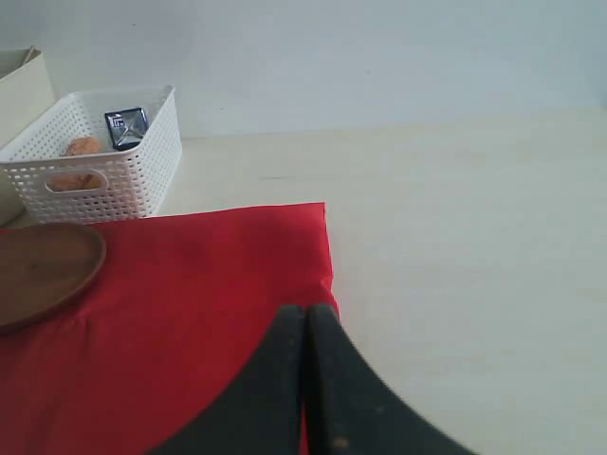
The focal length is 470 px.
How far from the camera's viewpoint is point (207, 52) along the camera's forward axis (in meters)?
0.63

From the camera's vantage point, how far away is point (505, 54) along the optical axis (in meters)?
0.63

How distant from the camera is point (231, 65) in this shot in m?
0.64

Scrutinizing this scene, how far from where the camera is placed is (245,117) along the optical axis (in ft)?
2.23

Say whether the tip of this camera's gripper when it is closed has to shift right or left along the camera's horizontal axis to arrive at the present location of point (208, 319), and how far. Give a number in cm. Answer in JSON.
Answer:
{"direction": "left", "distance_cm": 7.4}

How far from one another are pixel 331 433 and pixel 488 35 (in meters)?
0.66

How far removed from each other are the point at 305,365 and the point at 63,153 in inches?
23.02

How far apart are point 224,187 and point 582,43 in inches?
19.99

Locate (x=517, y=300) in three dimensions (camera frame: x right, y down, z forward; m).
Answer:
(0.170, 0.073, 0.372)

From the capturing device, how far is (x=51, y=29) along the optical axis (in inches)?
24.18

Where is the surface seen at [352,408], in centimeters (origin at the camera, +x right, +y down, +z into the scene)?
(0.8, 3.1, 7.2)

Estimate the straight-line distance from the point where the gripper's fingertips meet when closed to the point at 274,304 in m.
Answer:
0.26

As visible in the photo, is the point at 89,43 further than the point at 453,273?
Yes

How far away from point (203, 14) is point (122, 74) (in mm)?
142

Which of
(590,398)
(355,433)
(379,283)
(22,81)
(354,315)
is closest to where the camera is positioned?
(355,433)

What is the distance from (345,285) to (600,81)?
51.6 cm

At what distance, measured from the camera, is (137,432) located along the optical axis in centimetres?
28.8

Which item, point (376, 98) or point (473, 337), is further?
point (376, 98)

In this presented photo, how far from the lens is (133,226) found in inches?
18.65

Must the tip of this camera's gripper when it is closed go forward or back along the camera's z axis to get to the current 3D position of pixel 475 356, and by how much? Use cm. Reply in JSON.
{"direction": "forward", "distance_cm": 20.9}

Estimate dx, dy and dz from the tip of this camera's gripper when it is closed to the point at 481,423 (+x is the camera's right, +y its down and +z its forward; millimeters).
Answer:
(108, 98, 168)

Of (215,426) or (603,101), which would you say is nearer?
(215,426)

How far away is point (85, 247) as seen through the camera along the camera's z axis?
0.45 metres

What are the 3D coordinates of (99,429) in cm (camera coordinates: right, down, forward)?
(-12.5, 13.7, 29.1)

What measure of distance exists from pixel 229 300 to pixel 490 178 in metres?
0.33

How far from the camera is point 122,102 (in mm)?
638

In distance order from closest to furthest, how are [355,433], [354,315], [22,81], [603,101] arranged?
1. [355,433]
2. [354,315]
3. [22,81]
4. [603,101]
